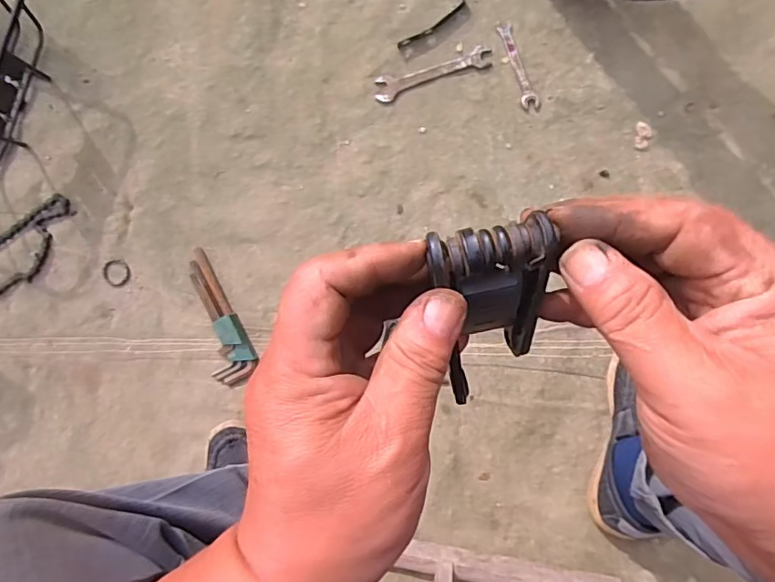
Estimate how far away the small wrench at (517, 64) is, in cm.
66.0
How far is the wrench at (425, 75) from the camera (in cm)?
67.3
